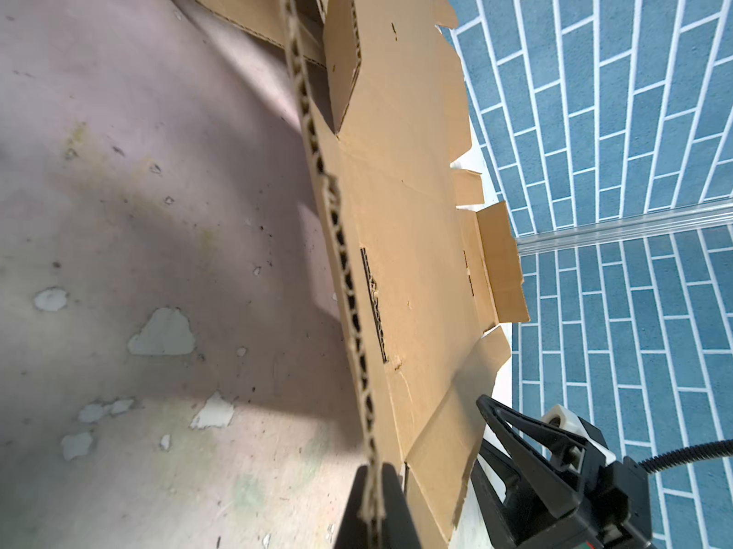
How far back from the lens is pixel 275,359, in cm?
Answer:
15.1 cm
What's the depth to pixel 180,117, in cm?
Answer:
13.1 cm
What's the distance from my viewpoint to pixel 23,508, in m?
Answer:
0.080 m
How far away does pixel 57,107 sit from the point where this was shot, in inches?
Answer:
4.0 in
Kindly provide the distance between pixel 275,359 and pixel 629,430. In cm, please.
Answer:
67.4 cm
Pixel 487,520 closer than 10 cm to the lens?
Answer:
No
